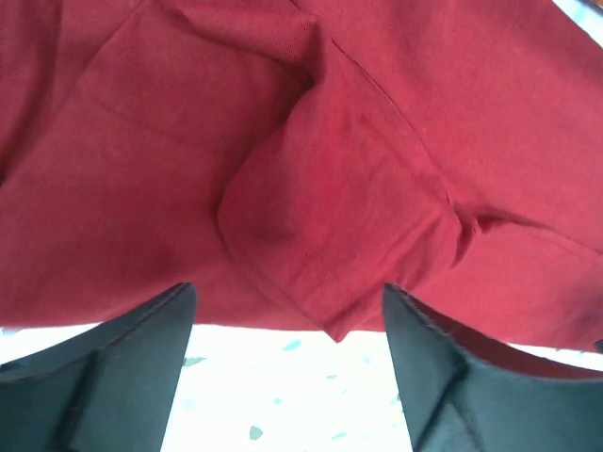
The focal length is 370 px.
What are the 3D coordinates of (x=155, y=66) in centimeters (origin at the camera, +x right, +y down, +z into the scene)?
(-6.0, -6.4, 14.3)

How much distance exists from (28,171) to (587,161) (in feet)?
1.156

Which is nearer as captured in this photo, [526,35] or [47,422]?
[47,422]

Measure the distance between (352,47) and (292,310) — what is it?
138 millimetres

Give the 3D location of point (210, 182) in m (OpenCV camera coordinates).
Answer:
(-0.044, -0.021, 0.167)

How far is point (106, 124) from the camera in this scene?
0.144m

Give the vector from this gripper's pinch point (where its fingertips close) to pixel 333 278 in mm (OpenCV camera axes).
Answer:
(22, 2, 46)

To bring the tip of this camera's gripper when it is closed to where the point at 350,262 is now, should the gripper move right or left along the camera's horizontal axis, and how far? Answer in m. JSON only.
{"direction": "right", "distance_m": 0.031}

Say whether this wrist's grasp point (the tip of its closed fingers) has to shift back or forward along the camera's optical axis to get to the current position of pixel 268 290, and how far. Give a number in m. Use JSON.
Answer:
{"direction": "forward", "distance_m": 0.043}

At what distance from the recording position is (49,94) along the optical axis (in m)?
0.133

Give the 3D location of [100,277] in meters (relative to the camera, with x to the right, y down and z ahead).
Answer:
(-0.091, 0.021, 0.160)

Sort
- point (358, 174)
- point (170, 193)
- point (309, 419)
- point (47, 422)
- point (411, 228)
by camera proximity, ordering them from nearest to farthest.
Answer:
point (47, 422) < point (170, 193) < point (358, 174) < point (411, 228) < point (309, 419)

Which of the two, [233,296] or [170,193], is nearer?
[170,193]

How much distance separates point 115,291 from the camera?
164 mm

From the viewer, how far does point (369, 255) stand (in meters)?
0.200

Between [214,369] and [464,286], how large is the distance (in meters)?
0.194

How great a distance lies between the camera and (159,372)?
0.109m

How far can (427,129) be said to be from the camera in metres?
0.207

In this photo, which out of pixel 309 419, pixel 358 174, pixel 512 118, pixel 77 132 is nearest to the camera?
pixel 77 132

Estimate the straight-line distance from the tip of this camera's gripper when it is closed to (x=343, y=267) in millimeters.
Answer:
55

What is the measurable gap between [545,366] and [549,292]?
332 mm

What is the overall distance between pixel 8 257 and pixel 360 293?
0.529 ft

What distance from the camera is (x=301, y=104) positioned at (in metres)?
0.156

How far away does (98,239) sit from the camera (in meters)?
0.157

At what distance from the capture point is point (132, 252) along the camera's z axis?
0.164 meters

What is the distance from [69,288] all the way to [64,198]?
39 mm

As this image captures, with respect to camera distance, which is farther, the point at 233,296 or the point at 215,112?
the point at 233,296
